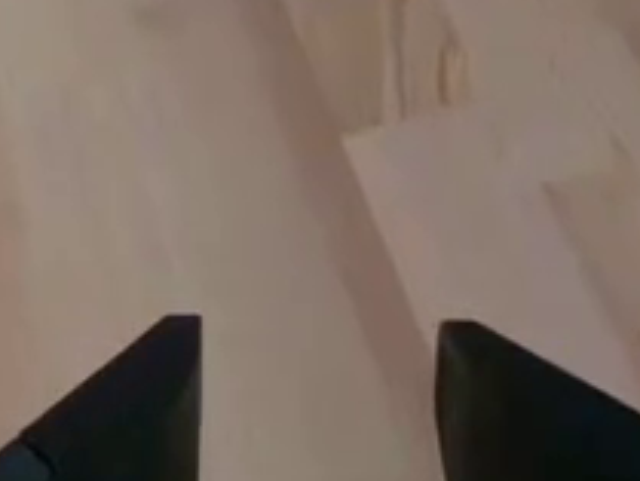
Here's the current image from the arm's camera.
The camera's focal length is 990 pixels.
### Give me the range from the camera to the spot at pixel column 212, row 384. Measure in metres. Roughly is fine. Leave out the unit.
0.25

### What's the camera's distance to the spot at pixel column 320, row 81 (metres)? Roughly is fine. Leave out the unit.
0.30

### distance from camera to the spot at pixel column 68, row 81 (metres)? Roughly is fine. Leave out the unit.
0.30

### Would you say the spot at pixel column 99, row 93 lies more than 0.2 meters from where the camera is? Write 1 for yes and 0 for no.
1

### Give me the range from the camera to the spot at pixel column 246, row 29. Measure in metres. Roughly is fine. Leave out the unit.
0.31

